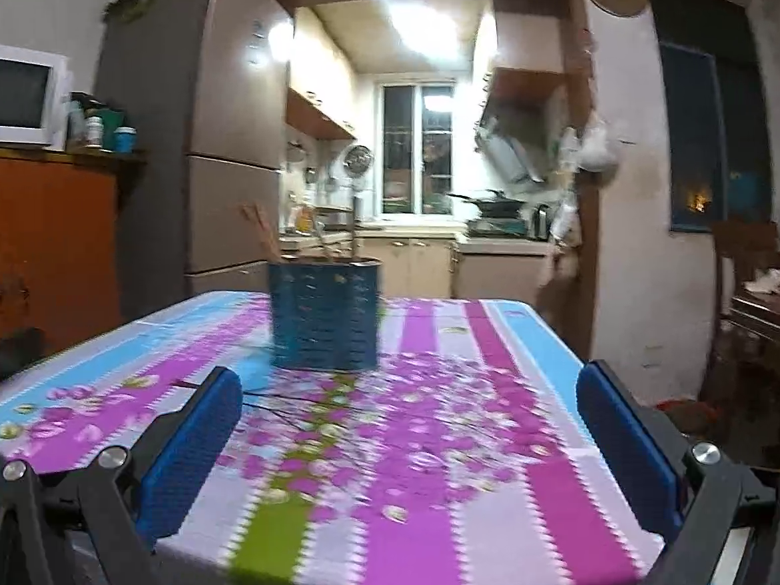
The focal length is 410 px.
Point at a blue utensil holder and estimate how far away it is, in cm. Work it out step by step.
Pixel: (324, 304)
Edge pixels: (271, 314), (378, 315)
Size in pixels = sqrt((378 - 271)^2 + (315 - 314)^2) = 107 px
Physical size ≈ 13.8 cm
Depth = focal length * physical size / size in pixels = 410 * 13.8 / 107 = 52.9 cm
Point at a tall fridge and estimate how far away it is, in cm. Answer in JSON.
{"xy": [187, 63], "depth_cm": 102.7}
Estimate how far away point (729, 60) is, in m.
1.521
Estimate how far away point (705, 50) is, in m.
1.527
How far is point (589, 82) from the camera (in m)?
1.524
